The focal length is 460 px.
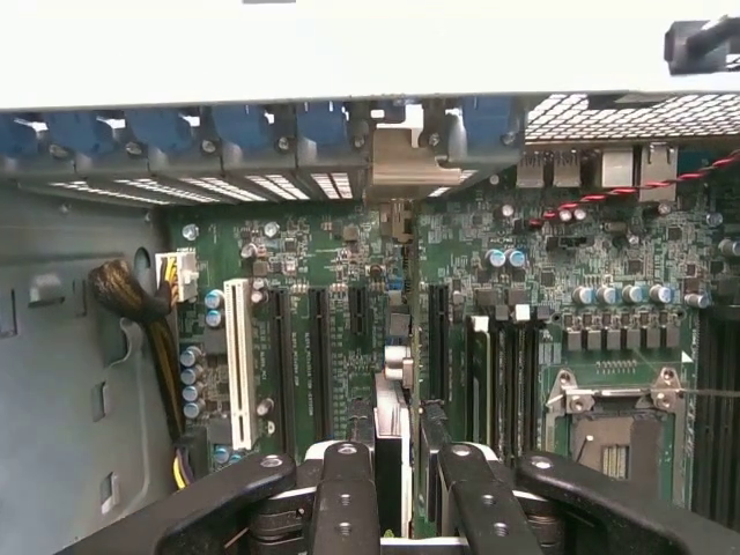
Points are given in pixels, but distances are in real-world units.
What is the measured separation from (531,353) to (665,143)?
11.5 cm

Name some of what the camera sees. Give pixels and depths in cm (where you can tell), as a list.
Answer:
- gpu (393, 411)
- green motherboard (577, 279): 23.6 cm

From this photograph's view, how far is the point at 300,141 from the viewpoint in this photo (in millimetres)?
121

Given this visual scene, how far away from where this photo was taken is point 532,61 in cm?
8.2

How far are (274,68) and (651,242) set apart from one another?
226 mm

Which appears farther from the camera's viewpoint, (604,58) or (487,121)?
(487,121)

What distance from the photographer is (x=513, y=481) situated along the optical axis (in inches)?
3.95

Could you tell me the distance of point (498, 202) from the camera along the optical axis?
0.233 meters

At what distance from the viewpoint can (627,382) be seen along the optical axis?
0.792 ft

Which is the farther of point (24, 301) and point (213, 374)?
point (213, 374)

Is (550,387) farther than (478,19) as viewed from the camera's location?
Yes

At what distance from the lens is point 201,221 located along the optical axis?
232 mm

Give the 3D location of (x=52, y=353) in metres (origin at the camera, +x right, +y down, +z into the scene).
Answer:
(-0.108, 0.024, 0.154)

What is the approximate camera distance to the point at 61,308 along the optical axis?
0.159 m

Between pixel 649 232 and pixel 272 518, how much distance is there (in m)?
0.231

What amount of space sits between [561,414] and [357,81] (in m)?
0.218

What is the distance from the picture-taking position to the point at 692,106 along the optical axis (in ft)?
0.495

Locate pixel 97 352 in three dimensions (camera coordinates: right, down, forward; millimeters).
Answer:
(-108, 27, 179)
